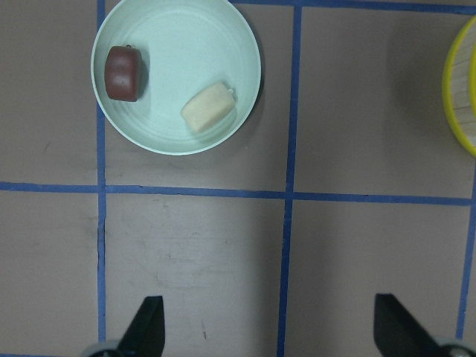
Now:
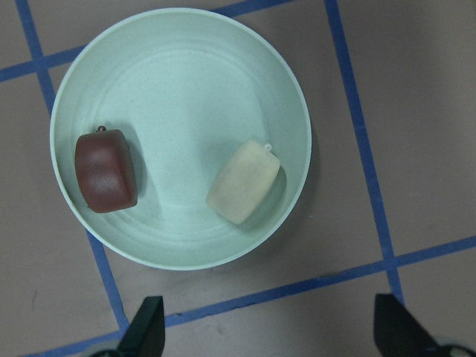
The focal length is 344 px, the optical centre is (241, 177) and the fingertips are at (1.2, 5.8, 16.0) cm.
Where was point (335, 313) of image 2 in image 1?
[244, 218]
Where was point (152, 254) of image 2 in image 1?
[136, 137]
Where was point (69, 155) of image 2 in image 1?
[102, 56]
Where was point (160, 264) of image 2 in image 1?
[139, 143]
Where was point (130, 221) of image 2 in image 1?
[128, 113]
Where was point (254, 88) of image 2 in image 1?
[234, 52]
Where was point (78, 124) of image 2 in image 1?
[114, 39]
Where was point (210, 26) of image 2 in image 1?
[215, 3]
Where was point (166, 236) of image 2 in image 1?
[148, 131]
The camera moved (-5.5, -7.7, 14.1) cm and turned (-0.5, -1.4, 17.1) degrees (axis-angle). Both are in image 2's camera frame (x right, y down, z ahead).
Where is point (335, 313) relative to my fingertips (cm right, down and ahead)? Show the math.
Same point in image 1: (244, 218)
Lens distortion: small
Corrected for the turn = (244, 218) rotated by (0.5, 1.4, -17.1) degrees = (264, 211)
Parallax in y = 211 − 313 = -102 px
Pixels from centre = 211 − 177 = 34 px
Depth = (focal length × move down − pixels from centre × move ahead) ÷ parallax = (344 × (-7.7) − 34 × 14.1) ÷ (-102) = (-2648.8 − 479.4) ÷ (-102) = -3128.2 ÷ (-102) = 30.7 cm
Right of the camera = (x − centre x) × depth ÷ focal length = (335 − 241) × 30.7 ÷ 344 = 8.4 cm
Down from the camera = (y − centre y) × depth ÷ focal length = (313 − 177) × 30.7 ÷ 344 = 12.1 cm
Offset = (right, down, depth) − fingertips = (8.4, 12.1, 30.7) − (1.2, 5.8, 16.0) = (7.2, 6.3, 14.7) cm
Between the fingers? no
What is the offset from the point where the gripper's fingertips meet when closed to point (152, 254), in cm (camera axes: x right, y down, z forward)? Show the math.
Same point in image 1: (136, 137)
Lens distortion: small
Corrected for the turn = (136, 137) rotated by (0.5, 1.4, -17.1) degrees = (137, 166)
Parallax in y = 166 − 254 = -88 px
Pixels from centre = 166 − 177 = -11 px
Depth = (focal length × move down − pixels from centre × move ahead) ÷ parallax = (344 × (-7.7) − (-11) × 14.1) ÷ (-88) = (-2648.8 − (-155.1)) ÷ (-88) = -2493.7 ÷ (-88) = 28.3 cm
Right of the camera = (x − centre x) × depth ÷ focal length = (152 − 241) × 28.3 ÷ 344 = -7.3 cm
Down from the camera = (y − centre y) × depth ÷ focal length = (254 − 177) × 28.3 ÷ 344 = 6.3 cm
Offset = (right, down, depth) − fingertips = (-7.3, 6.3, 28.3) − (1.2, 5.8, 16.0) = (-8.5, 0.5, 12.3) cm
Between the fingers? no
